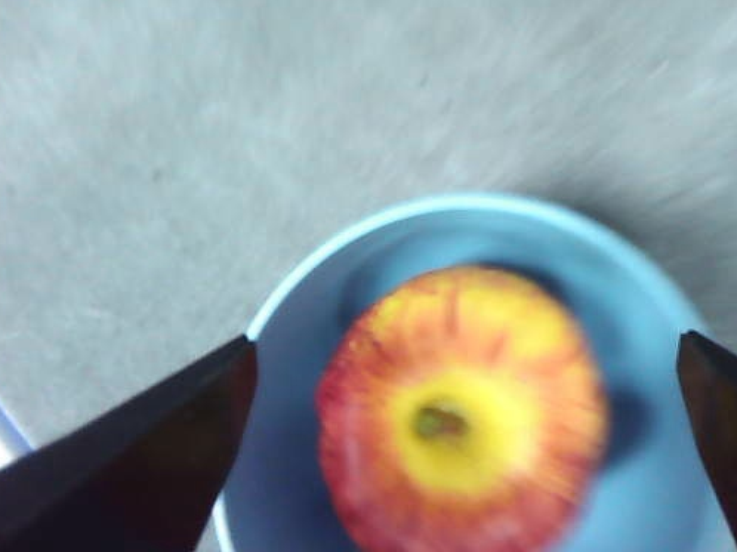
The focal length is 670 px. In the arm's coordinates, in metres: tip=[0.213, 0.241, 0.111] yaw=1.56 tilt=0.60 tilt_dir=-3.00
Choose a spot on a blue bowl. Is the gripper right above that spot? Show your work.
Blue bowl: pixel (651, 500)
Spot straight below the gripper: (483, 353)
Offset right in the image ≈ 0.041 m
Offset up in the image ≈ -0.037 m
Image right, in the arm's axes = (cos(yaw), sin(yaw)) = (cos(1.56), sin(1.56)) = (0.011, 1.000)
Image up, in the arm's axes = (-sin(yaw), cos(yaw)) = (-1.000, 0.011)
Move = offset right × image right + offset up × image up = 0.041 × (0.011, 1.000) + (-0.037) × (-1.000, 0.011) = (0.037, 0.041) m
Goal = tip + move = (0.213, 0.241) + (0.037, 0.041) = (0.250, 0.282) m
Distance to move = √(0.037² + 0.041²) = 0.055 m
Lined up (within 0.02 m)? 0.055 ≥ 0.02, so no
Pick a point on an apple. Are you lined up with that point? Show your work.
Apple: pixel (460, 400)
Spot straight below the gripper: (483, 353)
Offset right in the image ≈ -0.006 m
Offset up in the image ≈ -0.010 m
Image right, in the arm's axes = (cos(yaw), sin(yaw)) = (cos(1.56), sin(1.56)) = (0.011, 1.000)
Image up, in the arm's axes = (-sin(yaw), cos(yaw)) = (-1.000, 0.011)
Move = offset right × image right + offset up × image up = -0.006 × (0.011, 1.000) + (-0.010) × (-1.000, 0.011) = (0.010, -0.006) m
Goal = tip + move = (0.213, 0.241) + (0.010, -0.006) = (0.223, 0.235) m
Distance to move = √(0.010² + (-0.006)²) = 0.012 m
Lined up (within 0.02 m)? 0.012 < 0.02, so yes
